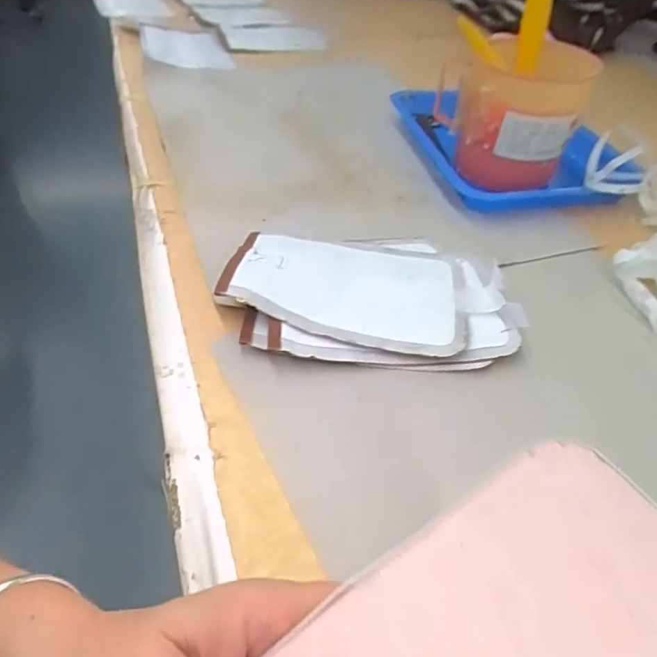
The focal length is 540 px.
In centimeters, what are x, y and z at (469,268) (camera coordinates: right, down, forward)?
(12.0, -5.1, 46.0)

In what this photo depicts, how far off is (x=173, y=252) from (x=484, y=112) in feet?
1.059

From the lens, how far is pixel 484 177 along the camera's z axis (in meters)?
0.570

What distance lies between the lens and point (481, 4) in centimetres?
101.7

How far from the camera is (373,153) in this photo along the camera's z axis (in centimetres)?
61.1

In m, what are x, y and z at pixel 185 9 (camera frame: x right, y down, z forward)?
(-0.260, -0.579, 0.981)

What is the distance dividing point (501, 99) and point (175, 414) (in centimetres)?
40.9

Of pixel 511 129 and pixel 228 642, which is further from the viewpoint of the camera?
pixel 511 129

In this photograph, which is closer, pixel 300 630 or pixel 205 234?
pixel 300 630

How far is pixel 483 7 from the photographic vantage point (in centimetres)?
101.9

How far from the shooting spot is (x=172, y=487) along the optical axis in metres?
0.316

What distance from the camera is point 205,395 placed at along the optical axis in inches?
13.99

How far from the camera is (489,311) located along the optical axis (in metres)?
0.412

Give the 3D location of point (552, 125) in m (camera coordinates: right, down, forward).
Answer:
(0.213, -0.193, 0.517)

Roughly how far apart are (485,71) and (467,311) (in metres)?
0.242

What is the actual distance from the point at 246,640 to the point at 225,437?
0.167m

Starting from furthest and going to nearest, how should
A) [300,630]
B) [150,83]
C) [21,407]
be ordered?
[21,407], [150,83], [300,630]

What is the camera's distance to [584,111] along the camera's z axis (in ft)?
3.322

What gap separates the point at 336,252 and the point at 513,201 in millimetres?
199

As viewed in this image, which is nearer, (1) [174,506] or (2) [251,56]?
(1) [174,506]

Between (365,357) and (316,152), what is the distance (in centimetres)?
31.9

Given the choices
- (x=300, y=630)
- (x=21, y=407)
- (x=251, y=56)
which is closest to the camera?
(x=300, y=630)

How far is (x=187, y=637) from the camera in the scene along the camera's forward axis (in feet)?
0.560
